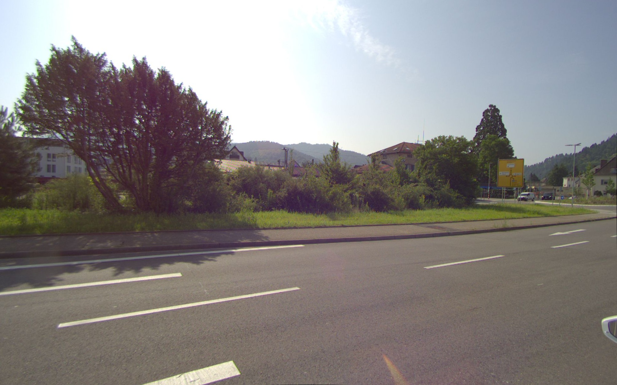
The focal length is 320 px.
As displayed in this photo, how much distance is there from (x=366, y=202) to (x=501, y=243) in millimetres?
8937

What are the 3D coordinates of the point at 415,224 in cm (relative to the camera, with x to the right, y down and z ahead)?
(459, 123, 1386)

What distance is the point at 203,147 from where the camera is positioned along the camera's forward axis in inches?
531

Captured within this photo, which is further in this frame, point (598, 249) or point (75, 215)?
point (75, 215)

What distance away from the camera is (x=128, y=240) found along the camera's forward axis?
322 inches

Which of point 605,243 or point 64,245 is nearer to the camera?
point 64,245

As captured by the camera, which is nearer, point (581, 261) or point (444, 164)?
point (581, 261)

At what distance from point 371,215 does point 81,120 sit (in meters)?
11.8

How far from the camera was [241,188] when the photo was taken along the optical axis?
19.5 meters

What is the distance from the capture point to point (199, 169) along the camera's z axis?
15.5 metres

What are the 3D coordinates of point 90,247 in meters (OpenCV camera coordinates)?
(-5.21, 1.21, 7.50)

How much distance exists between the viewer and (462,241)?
33.9 feet

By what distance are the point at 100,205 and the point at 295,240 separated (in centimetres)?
904

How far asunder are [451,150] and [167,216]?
25.9m

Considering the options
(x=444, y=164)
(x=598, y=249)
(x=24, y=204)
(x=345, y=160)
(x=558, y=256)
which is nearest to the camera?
(x=558, y=256)

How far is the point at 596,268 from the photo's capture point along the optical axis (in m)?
6.76

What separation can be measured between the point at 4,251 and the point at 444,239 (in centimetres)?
1187

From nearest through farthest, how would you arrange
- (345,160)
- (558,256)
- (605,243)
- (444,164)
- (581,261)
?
(581,261) → (558,256) → (605,243) → (345,160) → (444,164)

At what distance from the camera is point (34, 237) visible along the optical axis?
7997 mm

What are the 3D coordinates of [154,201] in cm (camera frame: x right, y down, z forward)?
(-610, 26, 1232)

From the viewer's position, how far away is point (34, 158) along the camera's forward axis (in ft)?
43.9

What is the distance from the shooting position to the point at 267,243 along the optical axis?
9278 millimetres

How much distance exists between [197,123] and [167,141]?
1.66 metres
